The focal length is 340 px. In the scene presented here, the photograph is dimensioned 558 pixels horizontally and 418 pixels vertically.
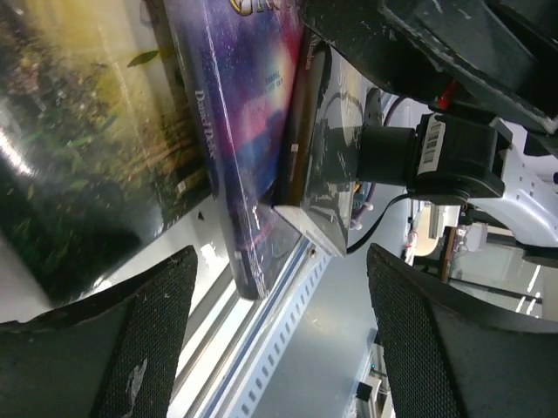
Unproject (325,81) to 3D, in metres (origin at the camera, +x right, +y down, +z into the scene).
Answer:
(0.025, -0.078, 0.204)

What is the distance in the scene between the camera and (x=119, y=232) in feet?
0.440

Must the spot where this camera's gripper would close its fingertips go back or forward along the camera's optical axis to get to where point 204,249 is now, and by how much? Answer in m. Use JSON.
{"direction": "forward", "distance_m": 0.055}

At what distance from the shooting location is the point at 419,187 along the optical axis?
327mm

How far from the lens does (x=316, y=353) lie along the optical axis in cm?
40.0

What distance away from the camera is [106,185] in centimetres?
12.6

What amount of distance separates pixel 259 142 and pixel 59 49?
8.4 centimetres

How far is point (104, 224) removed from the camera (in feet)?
0.419

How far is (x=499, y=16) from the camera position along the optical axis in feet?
0.387

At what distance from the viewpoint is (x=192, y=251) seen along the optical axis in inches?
5.60

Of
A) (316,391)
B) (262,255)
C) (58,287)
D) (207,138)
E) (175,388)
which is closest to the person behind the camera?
(58,287)

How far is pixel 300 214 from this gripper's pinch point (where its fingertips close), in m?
0.043

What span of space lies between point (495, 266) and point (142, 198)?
4.469 m

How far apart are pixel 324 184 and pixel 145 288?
0.468 feet

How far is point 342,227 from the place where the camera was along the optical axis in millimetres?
278

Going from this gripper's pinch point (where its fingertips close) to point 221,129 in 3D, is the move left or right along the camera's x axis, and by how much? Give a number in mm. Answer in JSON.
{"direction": "left", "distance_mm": 23}

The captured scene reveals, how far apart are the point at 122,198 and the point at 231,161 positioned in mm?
46

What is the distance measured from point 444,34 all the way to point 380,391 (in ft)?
2.578

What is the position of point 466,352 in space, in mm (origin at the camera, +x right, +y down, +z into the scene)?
(36, 28, 67)

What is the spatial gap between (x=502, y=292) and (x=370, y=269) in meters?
4.436

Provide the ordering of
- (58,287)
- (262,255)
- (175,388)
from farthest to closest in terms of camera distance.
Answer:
(175,388), (262,255), (58,287)

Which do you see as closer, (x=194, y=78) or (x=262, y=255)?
(x=194, y=78)

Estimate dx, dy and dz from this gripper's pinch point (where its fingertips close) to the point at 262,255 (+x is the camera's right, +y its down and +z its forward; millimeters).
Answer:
(-9, 5, 30)

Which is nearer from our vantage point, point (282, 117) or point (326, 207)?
point (282, 117)

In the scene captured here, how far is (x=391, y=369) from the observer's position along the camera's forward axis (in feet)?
0.376

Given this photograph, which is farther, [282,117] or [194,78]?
[282,117]

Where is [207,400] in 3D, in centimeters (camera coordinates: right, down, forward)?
(-5.1, 12.8, 22.9)
